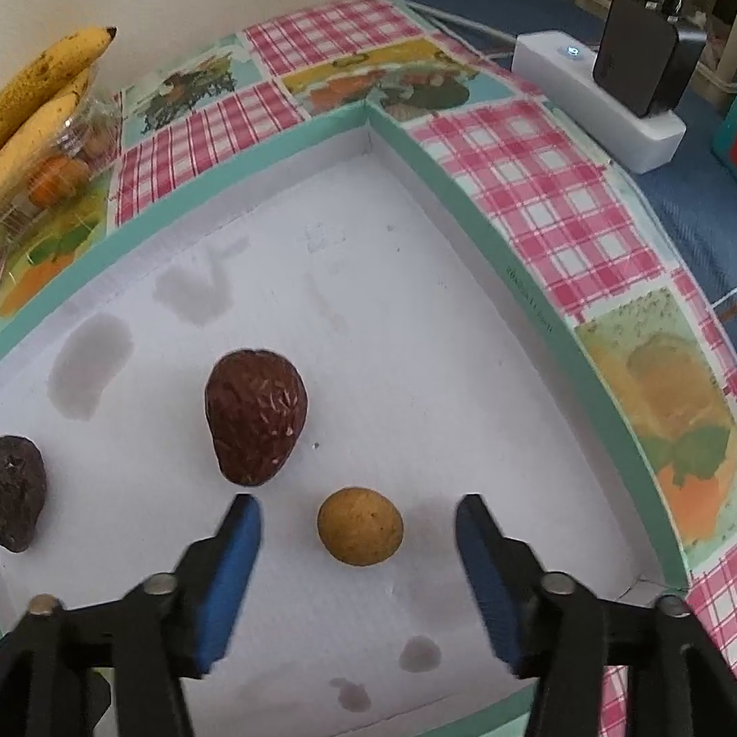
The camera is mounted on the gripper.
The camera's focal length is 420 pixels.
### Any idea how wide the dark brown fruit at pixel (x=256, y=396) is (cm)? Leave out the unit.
3

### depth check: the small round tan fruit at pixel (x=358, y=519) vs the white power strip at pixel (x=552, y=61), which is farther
white power strip

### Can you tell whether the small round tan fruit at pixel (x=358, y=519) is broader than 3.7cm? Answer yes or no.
no

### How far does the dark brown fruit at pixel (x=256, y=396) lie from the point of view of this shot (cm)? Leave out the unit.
12

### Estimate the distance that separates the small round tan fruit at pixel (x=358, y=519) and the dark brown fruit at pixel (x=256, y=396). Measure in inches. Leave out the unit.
2

